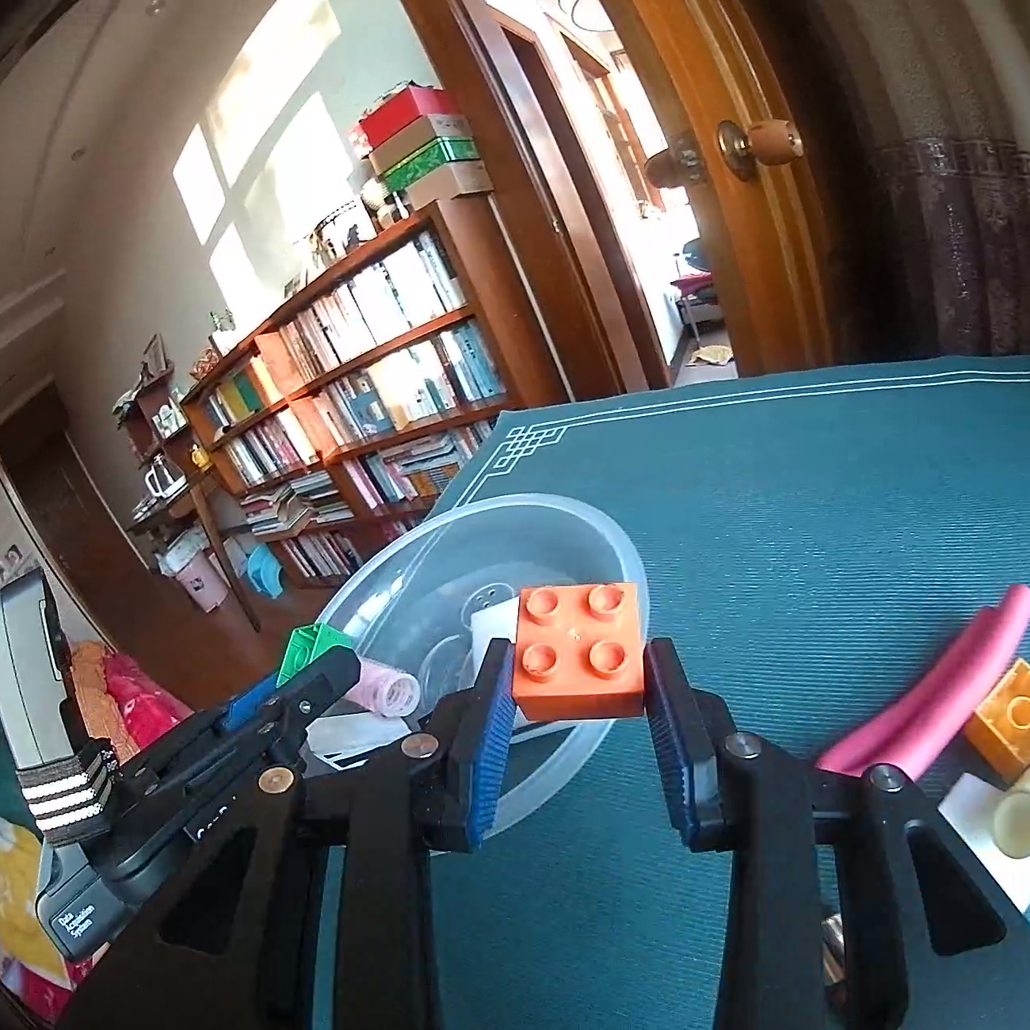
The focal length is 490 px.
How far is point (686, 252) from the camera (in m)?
2.38
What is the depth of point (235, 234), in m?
1.21
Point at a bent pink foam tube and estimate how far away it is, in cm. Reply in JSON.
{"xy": [933, 698], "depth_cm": 12.7}
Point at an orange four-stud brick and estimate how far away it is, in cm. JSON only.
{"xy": [578, 650], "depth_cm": 11.1}
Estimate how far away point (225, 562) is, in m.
1.76
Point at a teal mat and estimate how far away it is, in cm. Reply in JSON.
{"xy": [862, 508], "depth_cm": 23.9}
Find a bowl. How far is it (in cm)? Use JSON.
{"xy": [585, 524], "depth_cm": 26.2}
